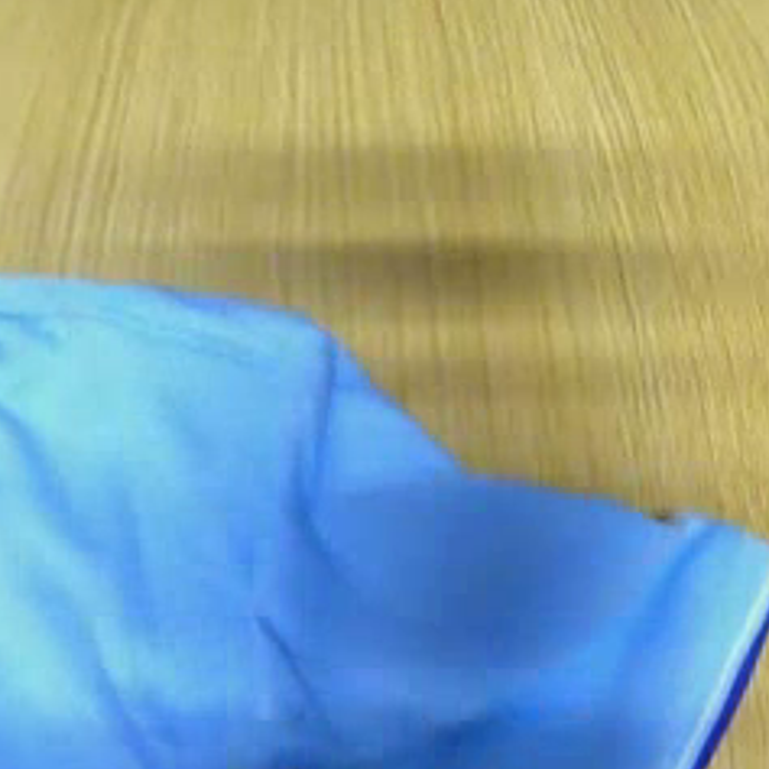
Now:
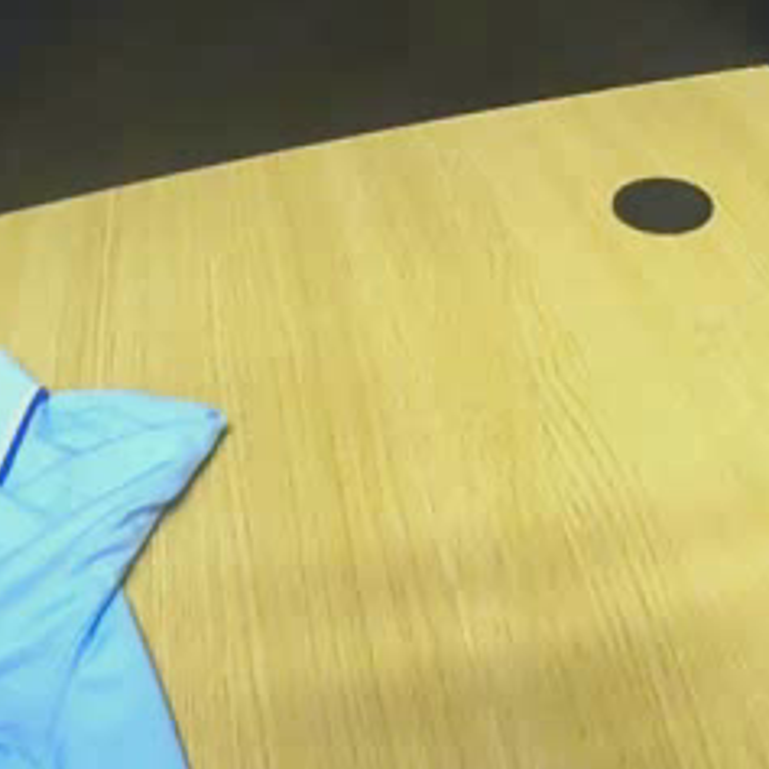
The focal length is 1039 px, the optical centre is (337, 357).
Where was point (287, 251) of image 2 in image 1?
[435, 78]
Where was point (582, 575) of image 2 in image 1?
out of view
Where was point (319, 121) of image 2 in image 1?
out of view
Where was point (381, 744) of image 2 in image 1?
out of view
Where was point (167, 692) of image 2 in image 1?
out of view
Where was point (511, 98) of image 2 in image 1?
out of view
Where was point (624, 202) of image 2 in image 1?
out of view
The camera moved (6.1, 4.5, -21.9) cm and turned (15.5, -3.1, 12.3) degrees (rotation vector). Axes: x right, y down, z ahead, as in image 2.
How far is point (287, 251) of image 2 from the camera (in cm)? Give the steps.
In image 1: (435, 78)
Lens distortion: too large to triangulate
Estimated depth ≈ 54.2 cm
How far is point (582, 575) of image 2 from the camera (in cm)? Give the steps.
In image 1: out of view, so can't triangulate
Estimated depth ≈ 35.1 cm
